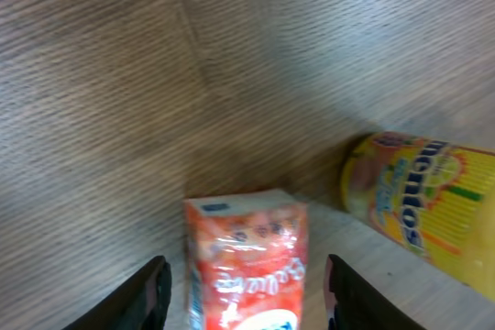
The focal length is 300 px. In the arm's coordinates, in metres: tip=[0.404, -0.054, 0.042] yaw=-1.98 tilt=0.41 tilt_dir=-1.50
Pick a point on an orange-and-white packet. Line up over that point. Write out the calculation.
Orange-and-white packet: at (248, 232)
Where the gripper would land: (222, 234)
Offset right in the picture ≈ 0.011 m
Offset up in the picture ≈ 0.000 m
Picture right, in the arm's axes = (cos(yaw), sin(yaw)) = (cos(-1.98), sin(-1.98)) = (-0.398, -0.917)
Picture up, in the arm's axes = (-sin(yaw), cos(yaw)) = (0.917, -0.398)
Move = offset right · picture right + offset up · picture up = 0.011 · (-0.398, -0.917) + 0.000 · (0.917, -0.398) = (-0.004, -0.010) m
Goal = tip + move = (0.404, -0.054) + (-0.004, -0.010) = (0.400, -0.064) m
Length of the move = √((-0.004)² + (-0.010)²) = 0.011 m
Lined up already (within 0.02 m)? 0.011 < 0.02, so yes
